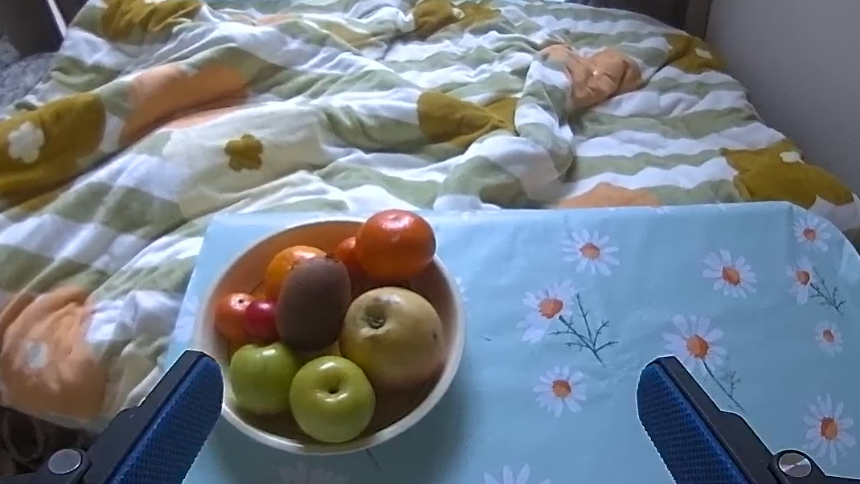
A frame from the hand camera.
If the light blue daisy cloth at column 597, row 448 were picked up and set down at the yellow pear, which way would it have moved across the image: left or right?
left

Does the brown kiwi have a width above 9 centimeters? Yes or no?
no

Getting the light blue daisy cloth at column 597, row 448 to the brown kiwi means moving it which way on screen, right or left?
left

